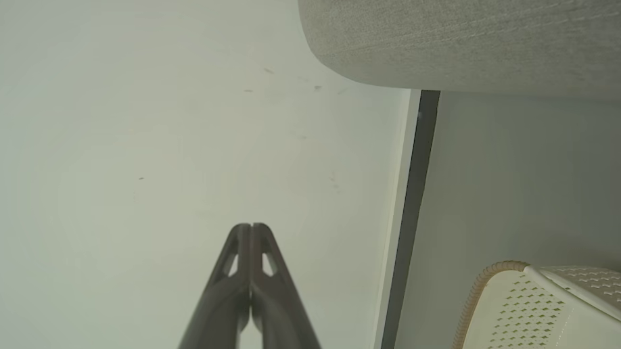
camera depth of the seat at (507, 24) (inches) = 7.2
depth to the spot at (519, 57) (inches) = 7.9
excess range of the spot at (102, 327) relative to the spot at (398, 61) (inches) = 13.6
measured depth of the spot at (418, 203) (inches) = 29.8
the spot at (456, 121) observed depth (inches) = 26.3
